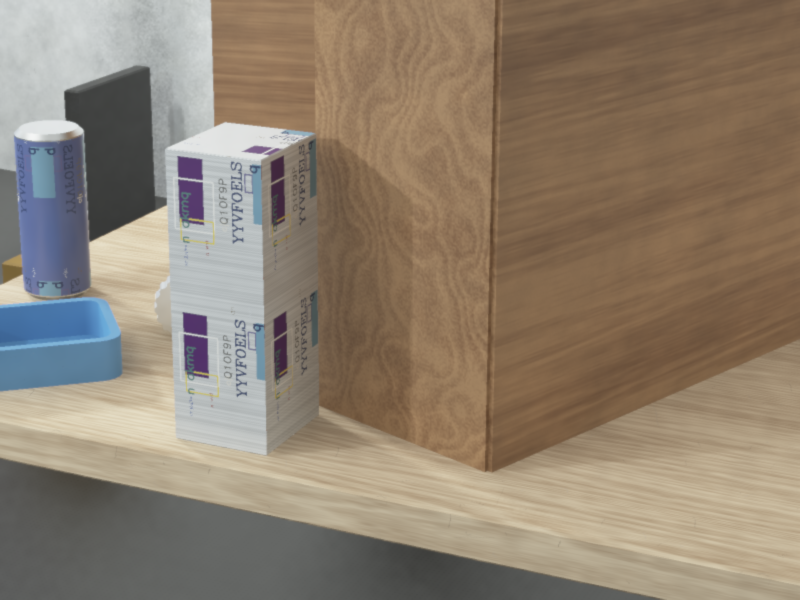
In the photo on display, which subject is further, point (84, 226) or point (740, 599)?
point (84, 226)

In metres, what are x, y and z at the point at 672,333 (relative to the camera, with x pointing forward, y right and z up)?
(1.270, 0.185, -0.023)

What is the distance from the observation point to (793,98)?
1309 mm

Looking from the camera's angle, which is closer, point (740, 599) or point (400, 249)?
point (740, 599)

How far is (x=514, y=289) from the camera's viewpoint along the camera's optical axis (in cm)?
113.7

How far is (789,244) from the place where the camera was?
4.432 feet

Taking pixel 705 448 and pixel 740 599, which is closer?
pixel 740 599

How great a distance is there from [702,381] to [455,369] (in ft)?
0.763

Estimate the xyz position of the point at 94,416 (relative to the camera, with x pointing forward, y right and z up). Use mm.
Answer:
(1246, -204, -78)

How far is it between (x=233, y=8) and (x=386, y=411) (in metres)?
0.452

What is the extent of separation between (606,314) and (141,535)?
72.35 inches

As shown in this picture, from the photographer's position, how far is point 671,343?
50.10 inches

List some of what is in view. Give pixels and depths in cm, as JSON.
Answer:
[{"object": "can", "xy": [53, 209], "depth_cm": 143.8}]

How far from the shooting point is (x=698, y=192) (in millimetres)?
1253

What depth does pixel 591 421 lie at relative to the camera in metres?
1.227

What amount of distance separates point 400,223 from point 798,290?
1.187 feet

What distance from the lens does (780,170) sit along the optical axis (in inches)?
51.93

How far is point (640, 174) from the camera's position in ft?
3.941
